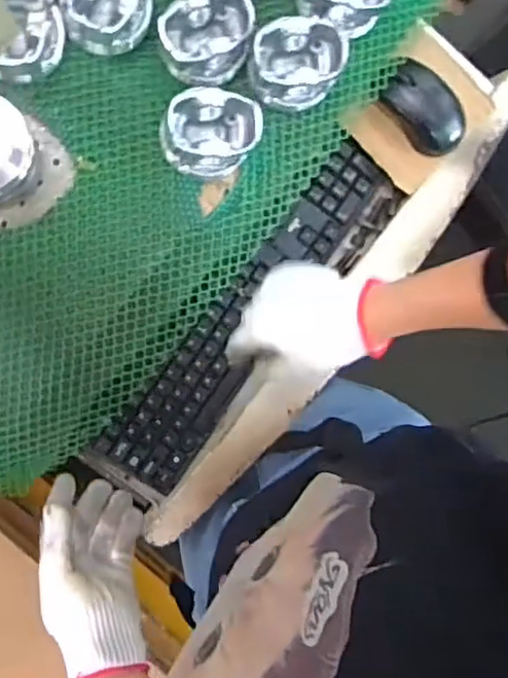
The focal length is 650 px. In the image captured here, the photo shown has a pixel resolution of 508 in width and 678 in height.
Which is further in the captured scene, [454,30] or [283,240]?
[454,30]

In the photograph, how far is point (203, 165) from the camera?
0.58 meters

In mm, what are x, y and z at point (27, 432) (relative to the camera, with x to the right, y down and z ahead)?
(-213, 88, 600)

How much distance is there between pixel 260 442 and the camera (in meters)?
0.71

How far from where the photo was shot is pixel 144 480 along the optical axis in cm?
71.1

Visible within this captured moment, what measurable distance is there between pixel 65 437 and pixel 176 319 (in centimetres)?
15.6

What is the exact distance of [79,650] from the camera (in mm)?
460

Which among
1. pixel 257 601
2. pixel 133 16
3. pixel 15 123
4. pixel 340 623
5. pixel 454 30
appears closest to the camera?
pixel 340 623

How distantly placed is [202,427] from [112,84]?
0.36 m

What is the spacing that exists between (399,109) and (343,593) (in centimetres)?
56.0

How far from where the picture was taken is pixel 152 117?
23.50 inches

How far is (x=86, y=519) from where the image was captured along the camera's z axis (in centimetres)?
55.9

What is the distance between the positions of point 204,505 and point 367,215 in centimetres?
36.1

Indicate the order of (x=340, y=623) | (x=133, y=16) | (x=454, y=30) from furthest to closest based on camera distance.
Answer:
(x=454, y=30) → (x=133, y=16) → (x=340, y=623)

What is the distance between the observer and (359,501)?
0.990 feet

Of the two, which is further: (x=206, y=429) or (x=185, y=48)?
(x=206, y=429)

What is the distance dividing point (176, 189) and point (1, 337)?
212 mm

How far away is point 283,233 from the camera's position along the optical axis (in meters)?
0.71

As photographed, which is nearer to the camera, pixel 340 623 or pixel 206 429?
pixel 340 623

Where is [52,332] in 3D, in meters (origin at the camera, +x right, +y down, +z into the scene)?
(-0.186, -0.006, 0.592)

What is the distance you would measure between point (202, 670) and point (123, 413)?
412 millimetres

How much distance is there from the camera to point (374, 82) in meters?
0.64

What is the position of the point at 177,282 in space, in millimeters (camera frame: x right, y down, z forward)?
(-73, -54, 615)
